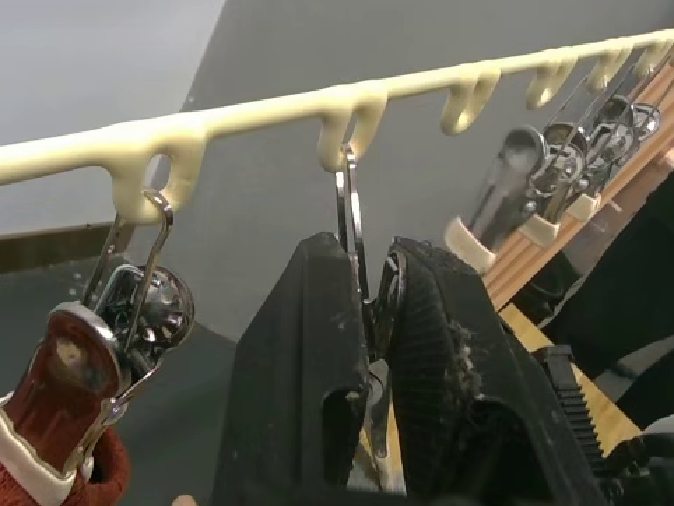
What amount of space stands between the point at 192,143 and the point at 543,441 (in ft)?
0.221

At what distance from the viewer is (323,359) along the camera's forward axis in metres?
0.067

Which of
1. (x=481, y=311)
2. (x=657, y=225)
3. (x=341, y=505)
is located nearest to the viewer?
(x=341, y=505)

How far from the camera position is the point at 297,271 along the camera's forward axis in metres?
0.083

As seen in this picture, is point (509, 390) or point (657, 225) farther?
point (657, 225)

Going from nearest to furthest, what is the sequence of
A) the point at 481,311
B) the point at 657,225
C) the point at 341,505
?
the point at 341,505 → the point at 481,311 → the point at 657,225

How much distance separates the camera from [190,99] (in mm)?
1006

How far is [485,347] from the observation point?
7.1 cm

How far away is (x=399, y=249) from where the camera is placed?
9.6cm

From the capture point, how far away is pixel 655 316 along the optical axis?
2.925 feet

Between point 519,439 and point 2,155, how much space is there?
0.074 metres

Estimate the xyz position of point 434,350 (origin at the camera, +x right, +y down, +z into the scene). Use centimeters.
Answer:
(1.3, 1.3, 7.4)

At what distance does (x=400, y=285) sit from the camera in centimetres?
9.1

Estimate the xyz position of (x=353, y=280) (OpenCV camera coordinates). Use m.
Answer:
(0.002, 0.004, 0.081)

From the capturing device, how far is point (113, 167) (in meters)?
0.081

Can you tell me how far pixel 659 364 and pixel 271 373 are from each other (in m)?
0.997

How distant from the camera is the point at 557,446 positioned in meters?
0.063

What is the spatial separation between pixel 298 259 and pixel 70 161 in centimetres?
3.6

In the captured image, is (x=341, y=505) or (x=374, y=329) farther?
(x=374, y=329)

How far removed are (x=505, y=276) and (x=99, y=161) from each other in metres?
0.471

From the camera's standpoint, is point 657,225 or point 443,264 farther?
point 657,225

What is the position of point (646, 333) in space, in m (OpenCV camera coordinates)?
(0.500, 0.129, 0.900)

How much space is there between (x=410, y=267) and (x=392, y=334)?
0.037ft
